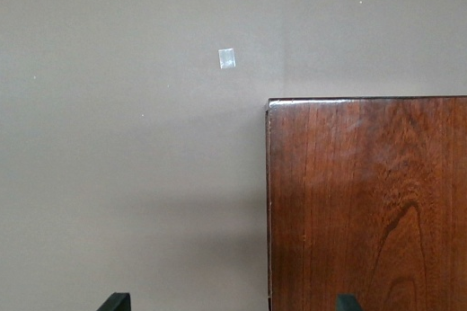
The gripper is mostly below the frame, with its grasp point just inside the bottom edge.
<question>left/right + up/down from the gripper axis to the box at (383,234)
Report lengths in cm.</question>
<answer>You'd move 15.3cm right and 2.5cm down.</answer>
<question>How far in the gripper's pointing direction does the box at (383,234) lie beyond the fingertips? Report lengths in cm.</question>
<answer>22.2cm in the pointing direction.</answer>
